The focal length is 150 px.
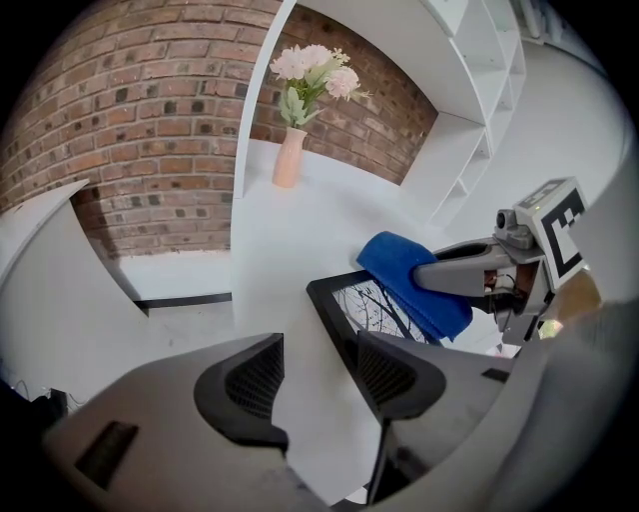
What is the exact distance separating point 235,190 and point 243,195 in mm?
21

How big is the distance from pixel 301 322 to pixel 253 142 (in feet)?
1.49

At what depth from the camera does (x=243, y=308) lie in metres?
0.11

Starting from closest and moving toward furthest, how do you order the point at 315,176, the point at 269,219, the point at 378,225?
the point at 269,219 → the point at 378,225 → the point at 315,176

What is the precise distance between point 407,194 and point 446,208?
270mm

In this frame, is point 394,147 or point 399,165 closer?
point 394,147

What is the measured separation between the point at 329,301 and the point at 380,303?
64 mm

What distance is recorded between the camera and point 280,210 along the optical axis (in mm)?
242

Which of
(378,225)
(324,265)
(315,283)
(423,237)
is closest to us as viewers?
(315,283)

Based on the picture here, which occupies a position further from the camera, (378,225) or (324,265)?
(378,225)

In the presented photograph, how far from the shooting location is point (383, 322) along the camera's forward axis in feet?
0.44

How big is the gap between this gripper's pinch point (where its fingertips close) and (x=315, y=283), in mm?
41

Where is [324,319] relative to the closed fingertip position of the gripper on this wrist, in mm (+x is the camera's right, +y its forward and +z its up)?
(-3, 11, 0)

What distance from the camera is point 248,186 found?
0.901 feet

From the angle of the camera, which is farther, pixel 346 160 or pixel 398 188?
pixel 398 188

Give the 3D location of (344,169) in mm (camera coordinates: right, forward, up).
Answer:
(93, 505, 319)

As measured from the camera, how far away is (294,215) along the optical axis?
24.5 cm

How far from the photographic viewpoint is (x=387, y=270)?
6.50 inches

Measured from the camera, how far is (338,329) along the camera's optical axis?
11.1 cm

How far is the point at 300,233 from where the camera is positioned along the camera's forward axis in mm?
213

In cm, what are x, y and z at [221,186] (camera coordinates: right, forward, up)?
(-34.3, 44.5, 24.4)

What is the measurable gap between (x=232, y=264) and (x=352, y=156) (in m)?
0.64

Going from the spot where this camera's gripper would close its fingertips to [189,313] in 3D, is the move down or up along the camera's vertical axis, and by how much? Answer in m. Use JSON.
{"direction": "down", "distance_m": 0.264}

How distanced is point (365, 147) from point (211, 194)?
635 mm

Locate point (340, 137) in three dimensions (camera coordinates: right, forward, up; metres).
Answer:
(0.081, 0.480, 0.449)

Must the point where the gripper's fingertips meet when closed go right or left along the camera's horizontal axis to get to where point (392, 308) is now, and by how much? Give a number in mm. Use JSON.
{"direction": "right", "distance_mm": 73}

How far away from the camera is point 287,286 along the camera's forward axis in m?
0.14
